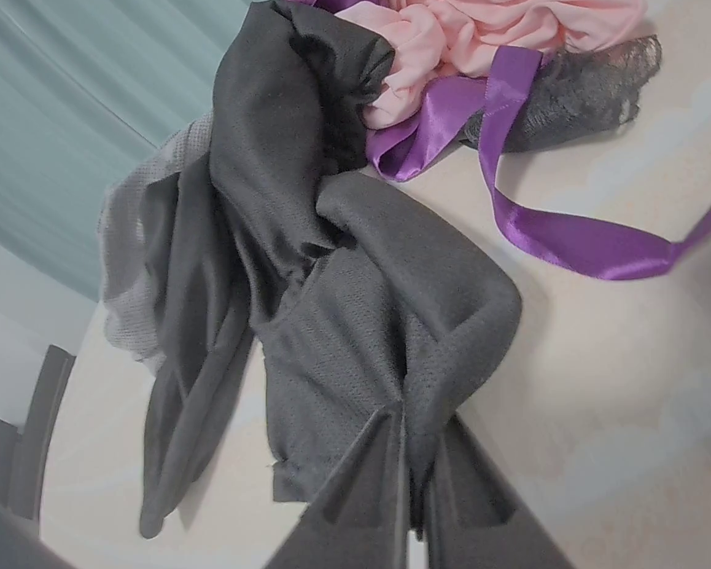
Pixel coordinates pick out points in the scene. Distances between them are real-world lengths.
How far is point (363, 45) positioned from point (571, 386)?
0.171 m

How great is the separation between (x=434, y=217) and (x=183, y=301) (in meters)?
0.149

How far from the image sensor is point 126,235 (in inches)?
8.36

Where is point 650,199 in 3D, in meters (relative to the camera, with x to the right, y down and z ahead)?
(0.094, -0.025, 0.072)

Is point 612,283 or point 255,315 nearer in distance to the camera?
point 612,283

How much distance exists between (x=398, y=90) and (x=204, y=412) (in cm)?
20.3

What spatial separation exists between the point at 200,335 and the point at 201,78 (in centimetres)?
142.2

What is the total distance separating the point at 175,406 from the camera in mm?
196

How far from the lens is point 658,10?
0.270 ft

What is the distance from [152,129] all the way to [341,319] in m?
1.668

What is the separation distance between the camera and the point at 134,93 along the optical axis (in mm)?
1132

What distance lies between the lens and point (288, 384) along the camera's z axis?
13.4 cm

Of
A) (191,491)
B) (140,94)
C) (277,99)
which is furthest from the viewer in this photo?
(140,94)

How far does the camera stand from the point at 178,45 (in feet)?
3.319

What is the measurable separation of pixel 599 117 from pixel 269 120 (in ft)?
0.477

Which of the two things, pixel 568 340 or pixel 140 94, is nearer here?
pixel 568 340

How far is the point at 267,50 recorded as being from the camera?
132mm

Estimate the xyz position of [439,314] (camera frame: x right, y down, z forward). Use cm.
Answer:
(2.5, 0.9, 9.2)

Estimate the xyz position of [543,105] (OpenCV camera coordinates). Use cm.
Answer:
(7.1, -6.8, 9.6)

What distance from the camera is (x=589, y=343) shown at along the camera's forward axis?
0.075 meters

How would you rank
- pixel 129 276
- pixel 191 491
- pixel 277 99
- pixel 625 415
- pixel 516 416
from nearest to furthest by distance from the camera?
pixel 625 415, pixel 516 416, pixel 277 99, pixel 191 491, pixel 129 276

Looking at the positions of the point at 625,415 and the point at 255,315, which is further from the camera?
the point at 255,315

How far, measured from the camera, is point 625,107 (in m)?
0.085
